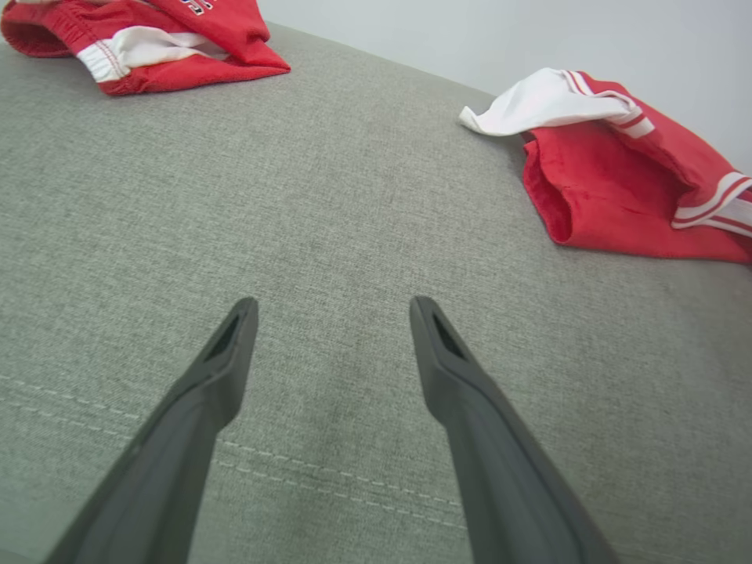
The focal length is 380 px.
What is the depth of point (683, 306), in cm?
20.7
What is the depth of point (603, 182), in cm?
23.3
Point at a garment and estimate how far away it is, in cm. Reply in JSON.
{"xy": [153, 45], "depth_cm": 22.3}
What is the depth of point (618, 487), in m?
0.15
